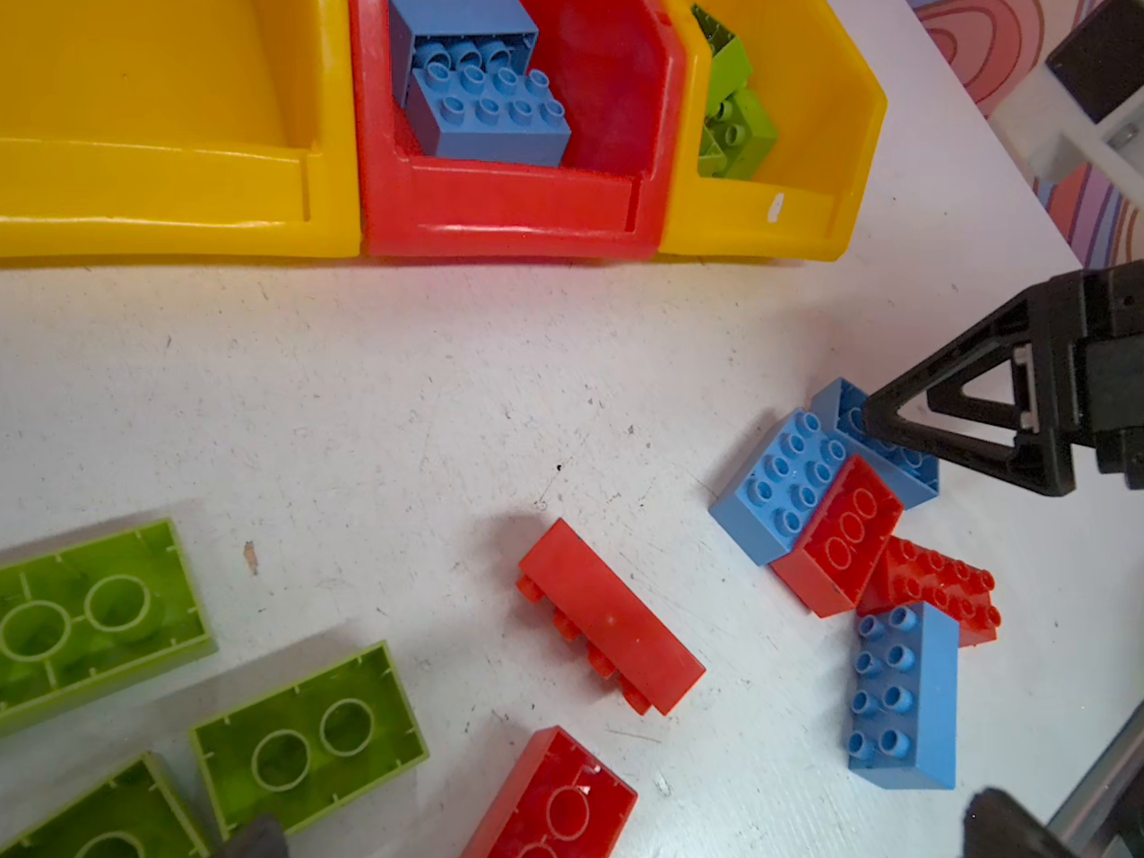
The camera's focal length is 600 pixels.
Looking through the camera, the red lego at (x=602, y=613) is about 0.185 metres away.
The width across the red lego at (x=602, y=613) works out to 0.019 metres.
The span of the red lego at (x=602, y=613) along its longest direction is 0.063 metres.
